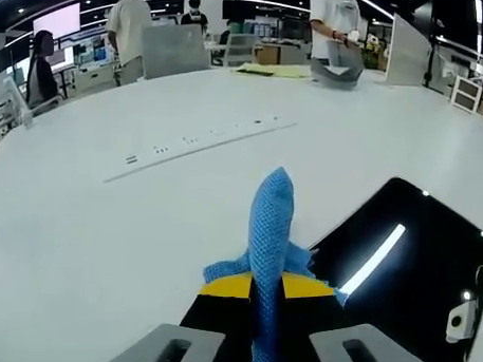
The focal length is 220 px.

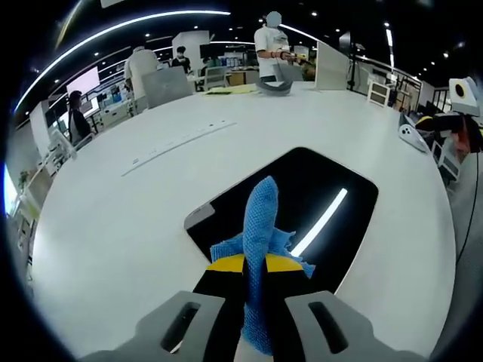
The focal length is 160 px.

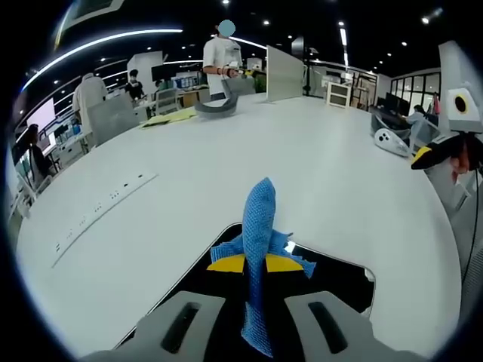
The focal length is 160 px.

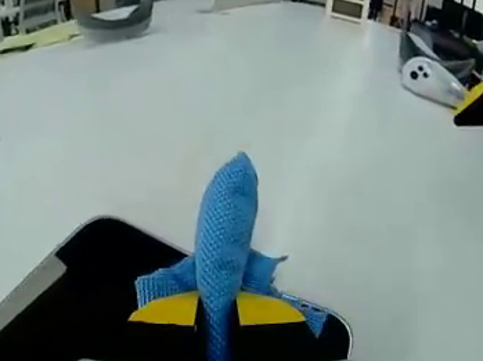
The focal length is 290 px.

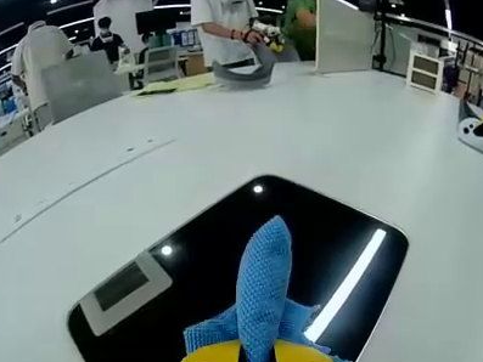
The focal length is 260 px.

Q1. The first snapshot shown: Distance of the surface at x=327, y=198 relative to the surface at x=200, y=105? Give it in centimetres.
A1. 32.2 centimetres or so.

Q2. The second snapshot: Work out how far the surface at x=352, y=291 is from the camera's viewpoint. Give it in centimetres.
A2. 9.8 centimetres from the camera.

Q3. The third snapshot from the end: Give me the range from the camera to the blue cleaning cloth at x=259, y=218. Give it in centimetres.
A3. I'd estimate 11.6 centimetres.

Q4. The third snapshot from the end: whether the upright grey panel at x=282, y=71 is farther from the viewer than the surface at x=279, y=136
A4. yes

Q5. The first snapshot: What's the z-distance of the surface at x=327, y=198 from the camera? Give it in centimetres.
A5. Somewhere near 20.2 centimetres.

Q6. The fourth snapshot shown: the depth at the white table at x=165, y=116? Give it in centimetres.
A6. Estimated at 26.6 centimetres.

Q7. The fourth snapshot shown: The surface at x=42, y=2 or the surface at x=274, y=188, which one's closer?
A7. The surface at x=274, y=188, by the look of it.

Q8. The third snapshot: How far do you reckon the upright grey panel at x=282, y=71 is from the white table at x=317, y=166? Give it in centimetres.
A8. About 93.2 centimetres apart.

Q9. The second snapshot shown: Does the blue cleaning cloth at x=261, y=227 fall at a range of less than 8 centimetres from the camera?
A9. no

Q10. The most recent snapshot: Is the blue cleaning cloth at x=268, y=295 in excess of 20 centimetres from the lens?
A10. no

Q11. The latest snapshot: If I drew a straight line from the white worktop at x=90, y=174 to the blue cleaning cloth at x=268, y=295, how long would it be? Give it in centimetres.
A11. ~31.4 centimetres

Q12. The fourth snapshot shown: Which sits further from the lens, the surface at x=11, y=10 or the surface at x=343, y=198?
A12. The surface at x=11, y=10 is further.

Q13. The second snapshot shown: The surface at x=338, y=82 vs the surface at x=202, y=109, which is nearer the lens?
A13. That's the surface at x=202, y=109.

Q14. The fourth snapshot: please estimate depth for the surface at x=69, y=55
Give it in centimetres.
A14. Around 41.9 centimetres.

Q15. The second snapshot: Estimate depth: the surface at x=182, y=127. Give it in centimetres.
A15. 37.8 centimetres, roughly.

